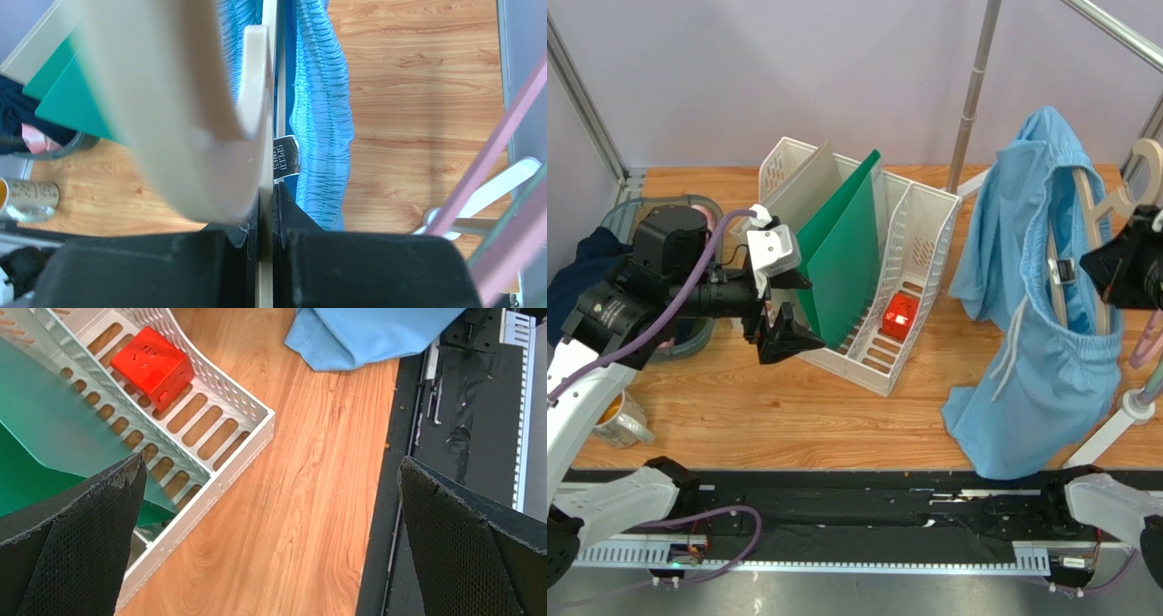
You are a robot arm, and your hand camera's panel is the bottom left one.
The image puts the file rack at pixel (93,321) at a depth of 0.515 meters.
The lateral offset of the file rack at pixel (93,321) from the gripper fingertips is 0.219 meters left.
